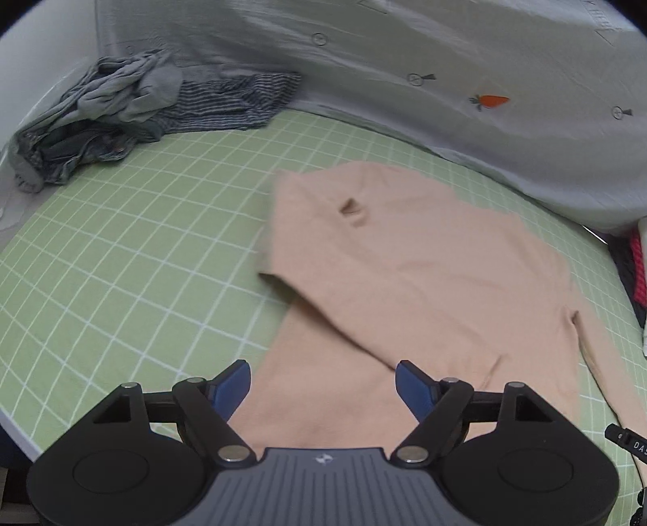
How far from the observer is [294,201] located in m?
0.302

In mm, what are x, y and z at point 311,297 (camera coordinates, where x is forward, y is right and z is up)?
(254, -9, -2)

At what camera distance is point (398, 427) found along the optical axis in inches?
8.72

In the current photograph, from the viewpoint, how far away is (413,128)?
509 millimetres

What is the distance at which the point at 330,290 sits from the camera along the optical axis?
271 mm

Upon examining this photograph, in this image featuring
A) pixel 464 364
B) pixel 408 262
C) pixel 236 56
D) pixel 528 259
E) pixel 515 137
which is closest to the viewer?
pixel 464 364

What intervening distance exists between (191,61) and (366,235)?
24.62 inches

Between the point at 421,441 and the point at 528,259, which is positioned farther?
the point at 528,259

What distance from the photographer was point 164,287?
0.867 feet

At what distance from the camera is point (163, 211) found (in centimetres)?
32.1

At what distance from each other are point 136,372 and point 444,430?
0.786 feet

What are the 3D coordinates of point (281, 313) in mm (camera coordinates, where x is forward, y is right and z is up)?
(270, -37, -16)

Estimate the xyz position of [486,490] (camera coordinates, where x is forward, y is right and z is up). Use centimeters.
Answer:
(4.4, 3.2, -3.9)

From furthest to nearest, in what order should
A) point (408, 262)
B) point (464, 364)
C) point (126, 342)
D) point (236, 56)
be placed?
point (236, 56) → point (408, 262) → point (464, 364) → point (126, 342)

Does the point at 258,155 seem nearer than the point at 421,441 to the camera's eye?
No

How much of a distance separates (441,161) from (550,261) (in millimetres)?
275

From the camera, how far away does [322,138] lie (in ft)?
1.545

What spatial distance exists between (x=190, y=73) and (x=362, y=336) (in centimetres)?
70.7

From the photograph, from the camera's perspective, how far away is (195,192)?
34.6 centimetres

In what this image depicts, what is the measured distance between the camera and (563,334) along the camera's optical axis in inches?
12.16

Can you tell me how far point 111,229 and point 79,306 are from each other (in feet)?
0.355

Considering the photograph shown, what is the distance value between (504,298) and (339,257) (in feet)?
0.685
